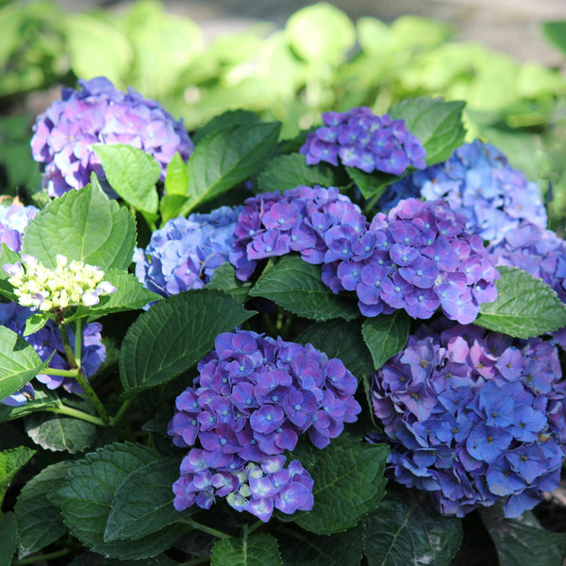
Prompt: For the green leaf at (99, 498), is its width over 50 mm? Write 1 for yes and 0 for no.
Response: 1

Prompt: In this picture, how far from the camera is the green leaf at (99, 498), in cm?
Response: Approx. 75.0 cm

